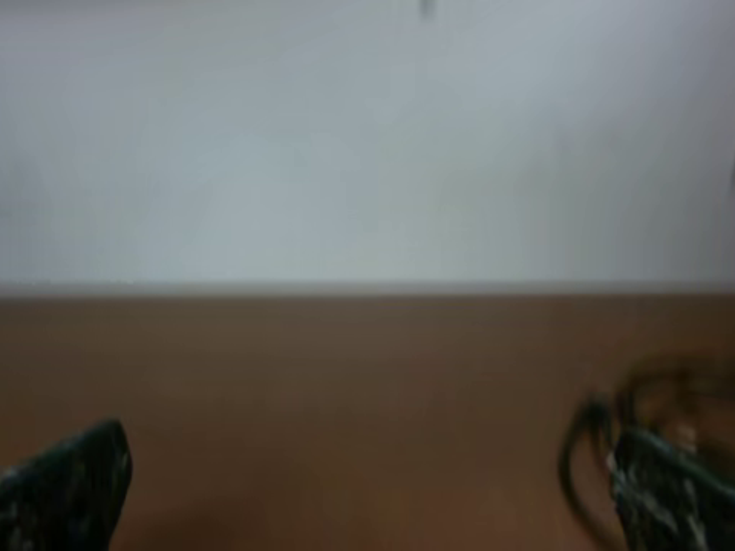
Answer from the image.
Q: Tell me if the surface at (300,65) is nearer to the camera than 29 cm. Yes or no?
A: No.
Q: Is the surface at (138,112) less than 40 cm from the camera? Yes or no?
A: No.
Q: Is the surface at (662,211) less than 40 cm out from the lens? Yes or no?
A: No.
Q: The surface at (63,54) is how far from the camera? Use centimetres.
A: Its depth is about 58.5 cm.
Q: How far does the camera sit from the surface at (55,521)? Use centimetres.
A: 7.4 cm.
